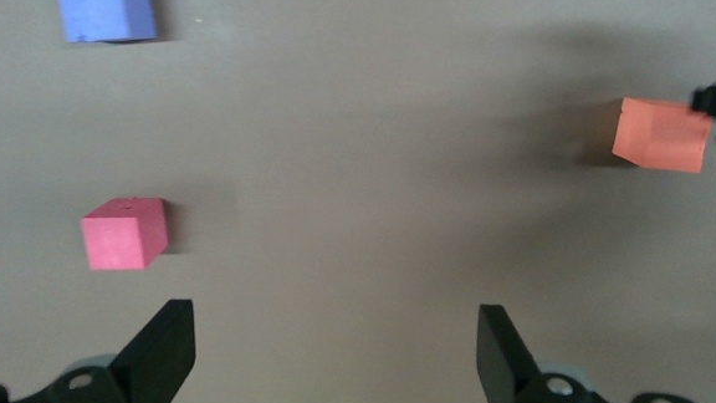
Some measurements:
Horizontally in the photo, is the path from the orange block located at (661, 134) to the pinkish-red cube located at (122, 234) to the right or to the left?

left

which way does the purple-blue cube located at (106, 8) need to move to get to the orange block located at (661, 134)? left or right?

right

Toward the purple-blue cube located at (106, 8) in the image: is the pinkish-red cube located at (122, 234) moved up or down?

up

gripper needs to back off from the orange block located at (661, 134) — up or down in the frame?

down

